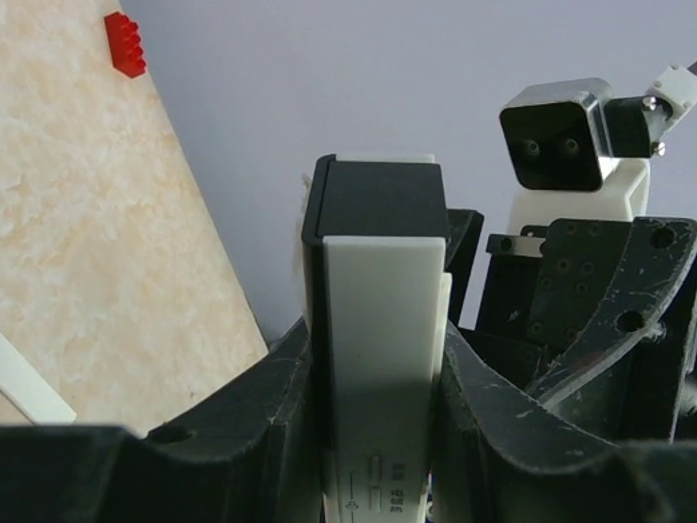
distance camera pixel (593, 66)
Answer in cm. Just the number.
67.9
Estimate the camera's range to pixel (654, 238). Answer in cm. Just the number.
19.0
Can you tell how far pixel (174, 401) is from the camera? Answer in cm. Just the number.
56.5
Camera-wise, pixel (264, 413) or pixel (368, 83), which is closer?
pixel (264, 413)
What depth does the camera see pixel (601, 222) at? Answer in cm. Just the number.
21.5
distance from pixel (593, 66) to pixel (601, 222)? Answer in cm. Just the number.
55.2
